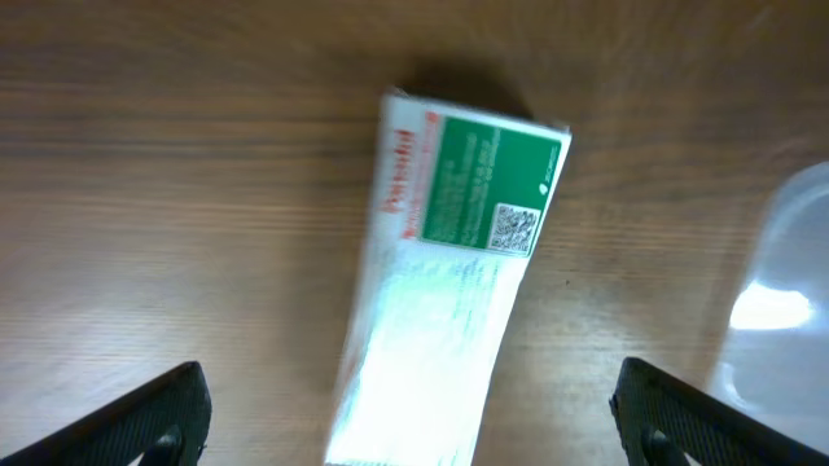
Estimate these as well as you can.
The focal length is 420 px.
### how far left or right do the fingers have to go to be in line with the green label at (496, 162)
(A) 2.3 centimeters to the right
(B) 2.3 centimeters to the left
(A) 2.3 centimeters to the right

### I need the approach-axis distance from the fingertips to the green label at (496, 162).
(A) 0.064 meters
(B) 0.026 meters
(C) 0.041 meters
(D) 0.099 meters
(C) 0.041 meters

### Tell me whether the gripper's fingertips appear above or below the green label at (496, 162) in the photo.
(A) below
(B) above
(A) below

